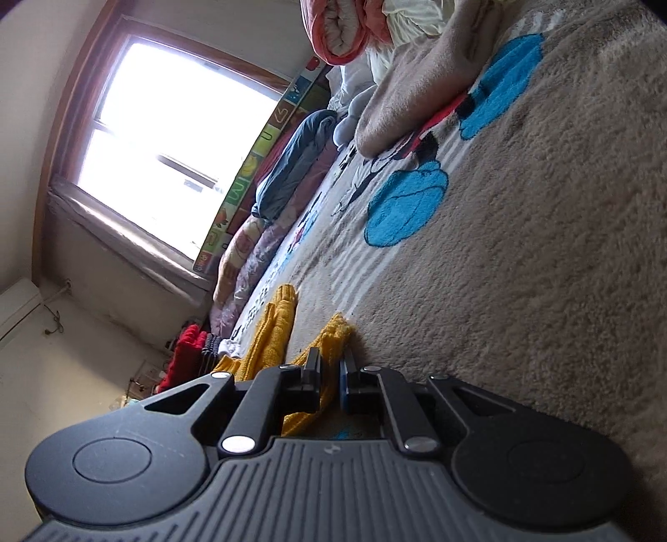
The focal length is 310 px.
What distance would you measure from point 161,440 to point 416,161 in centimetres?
24.2

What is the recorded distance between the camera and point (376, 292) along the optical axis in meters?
0.18

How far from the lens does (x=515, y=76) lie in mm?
130

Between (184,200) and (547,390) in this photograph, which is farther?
(184,200)

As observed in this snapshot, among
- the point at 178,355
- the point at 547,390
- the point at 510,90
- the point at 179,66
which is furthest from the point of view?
the point at 179,66

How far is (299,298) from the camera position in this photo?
15.64 inches

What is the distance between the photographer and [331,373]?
0.426 feet

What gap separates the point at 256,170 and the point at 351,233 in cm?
153.9

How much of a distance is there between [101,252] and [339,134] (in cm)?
197.8

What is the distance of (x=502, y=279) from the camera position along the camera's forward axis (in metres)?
0.09

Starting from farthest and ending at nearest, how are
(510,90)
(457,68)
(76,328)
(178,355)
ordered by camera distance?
(76,328) > (178,355) > (457,68) > (510,90)

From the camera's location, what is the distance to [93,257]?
6.164ft

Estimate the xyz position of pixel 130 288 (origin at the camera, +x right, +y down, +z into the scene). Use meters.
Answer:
(-1.511, 0.055, 2.003)

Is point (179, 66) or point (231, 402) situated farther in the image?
point (179, 66)

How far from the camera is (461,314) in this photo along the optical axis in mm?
103

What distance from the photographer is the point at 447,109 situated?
234 millimetres

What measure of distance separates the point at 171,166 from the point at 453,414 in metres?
2.13

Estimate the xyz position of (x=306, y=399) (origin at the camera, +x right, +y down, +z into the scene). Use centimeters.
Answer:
(-0.7, 3.6, 9.0)

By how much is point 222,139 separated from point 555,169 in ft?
6.48

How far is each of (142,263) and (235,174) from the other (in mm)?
874

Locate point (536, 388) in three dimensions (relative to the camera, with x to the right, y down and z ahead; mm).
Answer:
(51, 27, 61)

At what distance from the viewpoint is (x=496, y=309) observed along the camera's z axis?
8.8cm

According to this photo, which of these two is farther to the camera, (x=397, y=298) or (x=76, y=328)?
(x=76, y=328)
